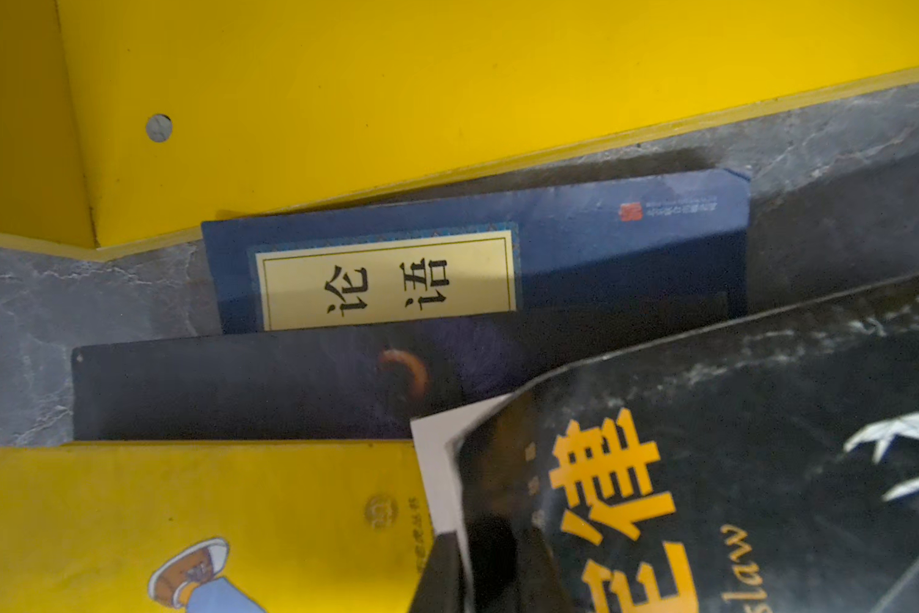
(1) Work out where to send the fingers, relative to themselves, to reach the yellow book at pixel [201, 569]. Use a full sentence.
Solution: That's 71 millimeters to the left, 12 millimeters down and 6 millimeters forward.
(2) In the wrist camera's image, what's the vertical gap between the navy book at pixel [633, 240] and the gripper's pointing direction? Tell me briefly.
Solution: Around 51 millimeters up, I think.
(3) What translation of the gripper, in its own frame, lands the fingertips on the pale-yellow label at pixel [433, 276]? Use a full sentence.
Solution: It's 15 millimeters to the left, 39 millimeters up and 66 millimeters forward in the gripper's frame.
